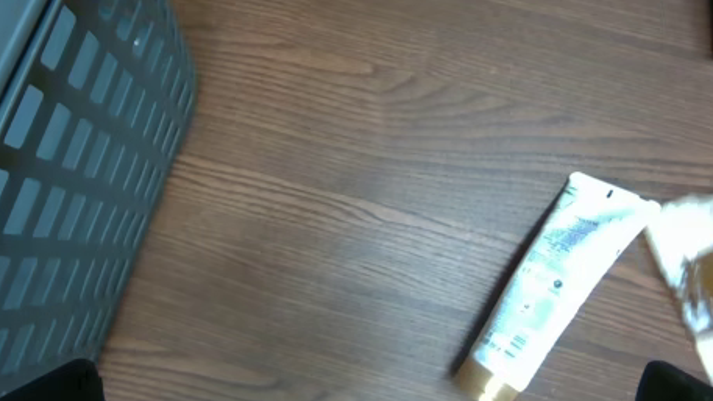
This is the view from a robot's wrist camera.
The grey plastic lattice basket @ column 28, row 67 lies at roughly 19.0 cm from the camera.
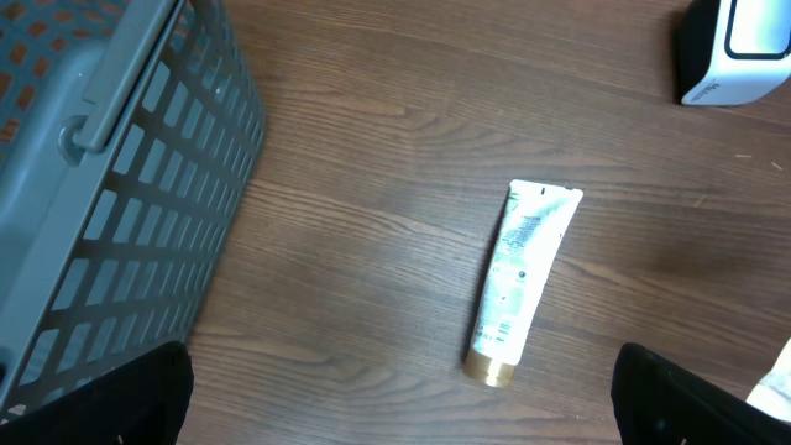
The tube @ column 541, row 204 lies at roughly 42.4 cm from the camera.
